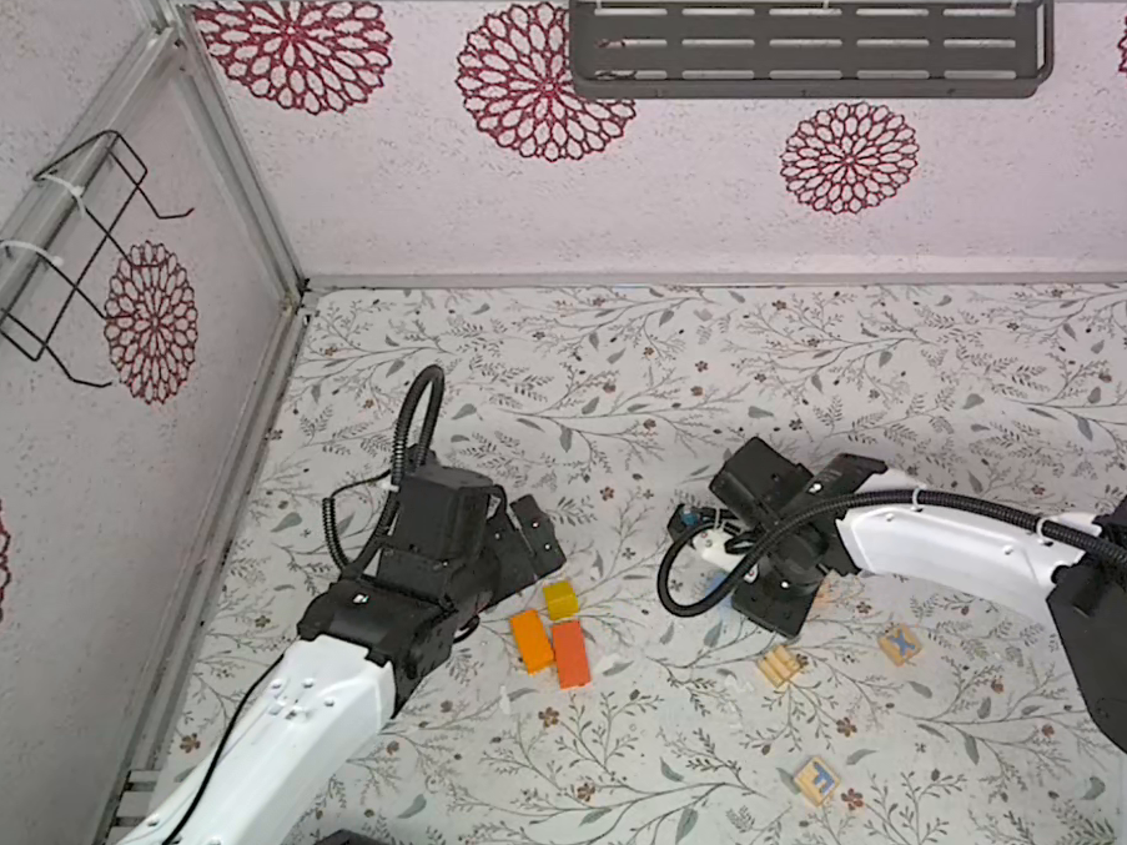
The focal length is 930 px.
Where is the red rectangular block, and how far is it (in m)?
(567, 638), 0.921 m
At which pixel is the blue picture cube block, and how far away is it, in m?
(816, 779), 0.824 m
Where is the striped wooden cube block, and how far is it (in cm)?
(775, 665), 89.3 cm
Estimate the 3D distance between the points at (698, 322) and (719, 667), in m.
0.453
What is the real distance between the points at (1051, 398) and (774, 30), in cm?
54.5
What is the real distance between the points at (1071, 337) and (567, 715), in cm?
77.1
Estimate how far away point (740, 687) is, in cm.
89.4
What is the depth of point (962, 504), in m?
0.605
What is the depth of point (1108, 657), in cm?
49.2
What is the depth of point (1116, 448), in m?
1.070
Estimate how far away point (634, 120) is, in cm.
110.5
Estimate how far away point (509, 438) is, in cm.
108.3
